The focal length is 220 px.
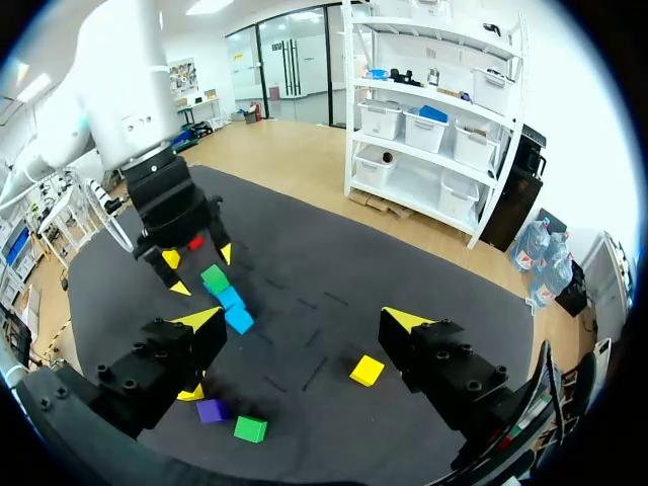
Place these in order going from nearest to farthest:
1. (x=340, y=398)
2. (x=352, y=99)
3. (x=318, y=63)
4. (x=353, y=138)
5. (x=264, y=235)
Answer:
(x=340, y=398) → (x=264, y=235) → (x=352, y=99) → (x=353, y=138) → (x=318, y=63)

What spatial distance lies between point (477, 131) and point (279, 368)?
152.8 cm

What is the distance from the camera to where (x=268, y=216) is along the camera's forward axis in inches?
19.00

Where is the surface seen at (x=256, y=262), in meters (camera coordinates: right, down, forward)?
(-0.101, 0.049, 0.388)

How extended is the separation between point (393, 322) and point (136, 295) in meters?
0.482

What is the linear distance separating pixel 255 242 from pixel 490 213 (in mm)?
1396

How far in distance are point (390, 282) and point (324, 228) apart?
176mm

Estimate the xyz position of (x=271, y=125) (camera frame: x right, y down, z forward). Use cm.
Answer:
(-66.3, -189.1, 325.6)

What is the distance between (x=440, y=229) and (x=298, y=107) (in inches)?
114.57

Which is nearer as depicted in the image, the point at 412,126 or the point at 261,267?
the point at 261,267

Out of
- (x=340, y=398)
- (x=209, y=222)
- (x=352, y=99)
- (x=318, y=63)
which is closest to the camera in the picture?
(x=209, y=222)

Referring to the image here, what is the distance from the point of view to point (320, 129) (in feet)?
9.583

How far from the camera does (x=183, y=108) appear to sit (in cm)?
259.9

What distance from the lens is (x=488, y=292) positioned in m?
0.292

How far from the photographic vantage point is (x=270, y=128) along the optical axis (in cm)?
314.1

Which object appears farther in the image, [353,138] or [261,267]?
[353,138]

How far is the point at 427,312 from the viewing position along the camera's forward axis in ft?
0.949

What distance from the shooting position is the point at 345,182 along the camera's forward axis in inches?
64.11

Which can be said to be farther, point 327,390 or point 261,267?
point 261,267

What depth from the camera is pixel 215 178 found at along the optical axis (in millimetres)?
639

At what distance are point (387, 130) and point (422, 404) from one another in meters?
1.387

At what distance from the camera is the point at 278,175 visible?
1.968 m

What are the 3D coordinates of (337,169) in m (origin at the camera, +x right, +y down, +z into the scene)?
(0.257, -0.643, 1.989)
